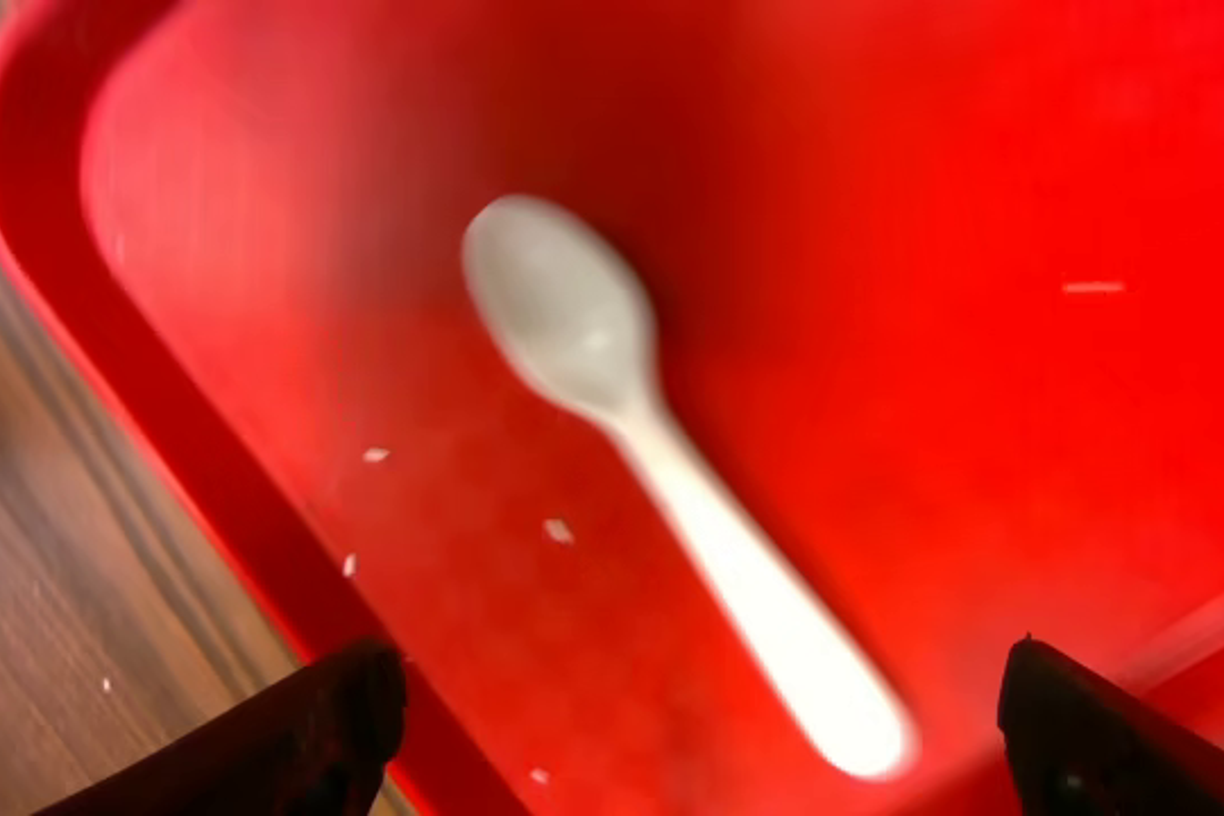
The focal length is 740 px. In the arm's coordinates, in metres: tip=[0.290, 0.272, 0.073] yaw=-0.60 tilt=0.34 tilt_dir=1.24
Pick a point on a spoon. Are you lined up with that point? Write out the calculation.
Spoon: at (658, 490)
Where the gripper would land: (732, 523)
Offset right in the image ≈ -0.017 m
Offset up in the image ≈ 0.008 m
Image right, in the arm's axes = (cos(yaw), sin(yaw)) = (cos(-0.60), sin(-0.60)) = (0.825, -0.565)
Image up, in the arm's axes = (-sin(yaw), cos(yaw)) = (0.565, 0.825)
Move = offset right × image right + offset up × image up = -0.017 × (0.825, -0.565) + 0.008 × (0.565, 0.825) = (-0.010, 0.016) m
Target = tip + move = (0.290, 0.272) + (-0.010, 0.016) = (0.280, 0.288) m
Length of the move = √((-0.010)² + 0.016²) = 0.019 m
Lined up (within 0.02 m)? 0.019 < 0.02, so yes
